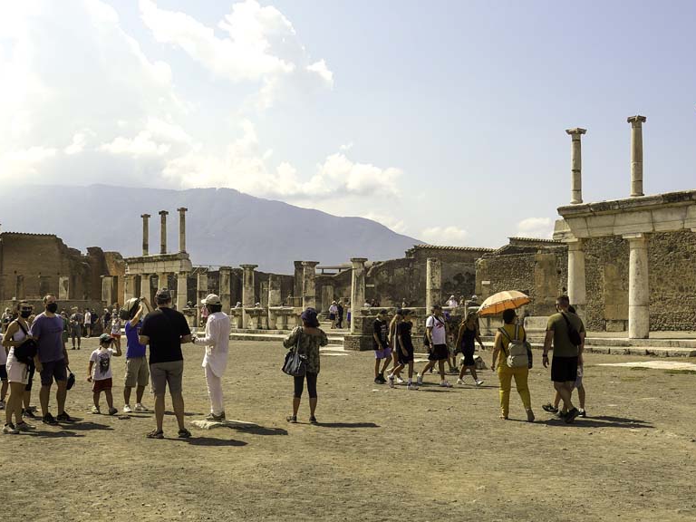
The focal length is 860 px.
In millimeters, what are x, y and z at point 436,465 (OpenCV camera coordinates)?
(842, 1948, 8157)

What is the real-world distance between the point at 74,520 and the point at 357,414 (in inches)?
237

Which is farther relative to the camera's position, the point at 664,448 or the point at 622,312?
the point at 622,312

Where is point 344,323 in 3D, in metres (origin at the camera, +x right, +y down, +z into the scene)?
(-0.15, 3.07, 42.46)

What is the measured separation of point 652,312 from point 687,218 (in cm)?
967

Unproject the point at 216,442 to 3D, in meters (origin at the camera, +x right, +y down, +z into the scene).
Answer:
(-1.45, 2.00, 9.52)

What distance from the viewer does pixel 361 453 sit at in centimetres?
882

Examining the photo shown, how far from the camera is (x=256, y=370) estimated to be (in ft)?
66.4

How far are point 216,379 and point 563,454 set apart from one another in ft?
13.9

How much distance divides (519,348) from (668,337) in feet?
53.2

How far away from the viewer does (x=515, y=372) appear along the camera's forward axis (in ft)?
36.5

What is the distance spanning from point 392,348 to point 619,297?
19.6 metres

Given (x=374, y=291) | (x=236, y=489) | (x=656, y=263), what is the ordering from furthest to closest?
(x=374, y=291)
(x=656, y=263)
(x=236, y=489)

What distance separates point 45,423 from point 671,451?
24.7 ft

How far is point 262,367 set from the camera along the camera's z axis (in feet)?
69.3

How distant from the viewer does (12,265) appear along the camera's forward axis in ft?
192

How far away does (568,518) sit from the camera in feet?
20.1

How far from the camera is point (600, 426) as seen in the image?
34.5 ft

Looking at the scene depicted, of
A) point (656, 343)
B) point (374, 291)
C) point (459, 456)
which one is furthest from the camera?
point (374, 291)

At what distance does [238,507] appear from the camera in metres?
6.57

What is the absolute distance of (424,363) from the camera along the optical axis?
20467 mm

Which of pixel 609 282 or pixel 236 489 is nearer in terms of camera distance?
pixel 236 489

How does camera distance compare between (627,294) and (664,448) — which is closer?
(664,448)
